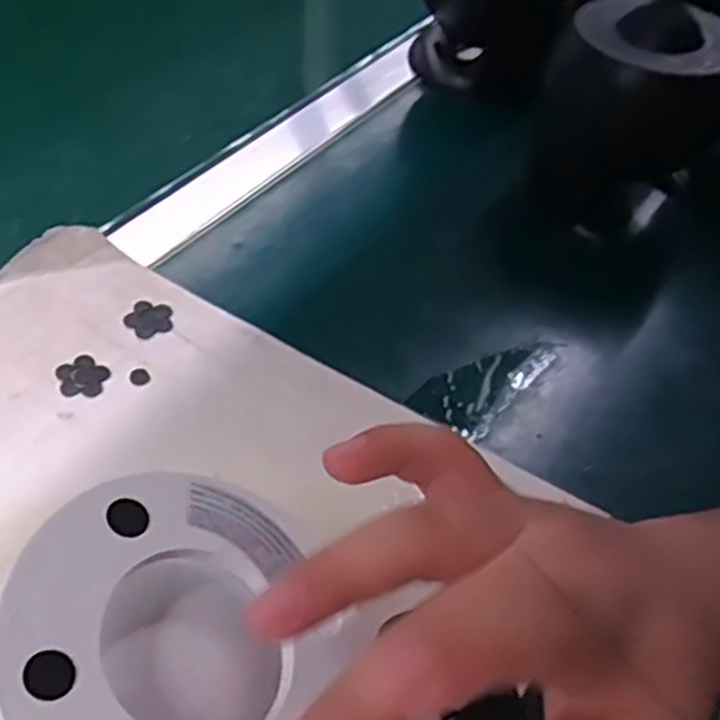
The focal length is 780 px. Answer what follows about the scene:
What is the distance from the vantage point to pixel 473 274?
499mm

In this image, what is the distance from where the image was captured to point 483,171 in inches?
21.43

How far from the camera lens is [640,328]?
19.43 inches

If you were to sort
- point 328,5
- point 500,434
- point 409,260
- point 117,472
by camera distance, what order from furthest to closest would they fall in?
point 328,5 > point 409,260 > point 500,434 > point 117,472

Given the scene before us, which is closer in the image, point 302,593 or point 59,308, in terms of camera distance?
point 302,593

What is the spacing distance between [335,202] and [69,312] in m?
0.194

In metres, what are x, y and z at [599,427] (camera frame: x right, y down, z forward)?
(0.126, 0.036, 0.414)

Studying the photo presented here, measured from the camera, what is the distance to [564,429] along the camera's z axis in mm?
412

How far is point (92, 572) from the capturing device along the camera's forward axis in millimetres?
177

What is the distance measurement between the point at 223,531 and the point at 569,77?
16.25 inches

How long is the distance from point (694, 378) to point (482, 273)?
14.0 centimetres

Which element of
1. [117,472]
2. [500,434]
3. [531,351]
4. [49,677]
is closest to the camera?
[49,677]

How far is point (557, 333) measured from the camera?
0.468m

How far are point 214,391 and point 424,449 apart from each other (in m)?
0.232

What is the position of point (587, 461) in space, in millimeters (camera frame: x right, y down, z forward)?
(115, 52, 399)

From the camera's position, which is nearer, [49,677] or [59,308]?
[49,677]

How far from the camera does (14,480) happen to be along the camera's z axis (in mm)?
358

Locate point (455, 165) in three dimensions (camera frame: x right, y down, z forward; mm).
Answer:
(65, -132, 553)

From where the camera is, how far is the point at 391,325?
46.5cm

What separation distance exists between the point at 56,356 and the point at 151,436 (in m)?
0.073

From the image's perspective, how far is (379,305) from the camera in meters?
0.477

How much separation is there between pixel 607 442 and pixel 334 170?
273 mm

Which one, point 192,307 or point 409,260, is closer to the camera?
point 192,307
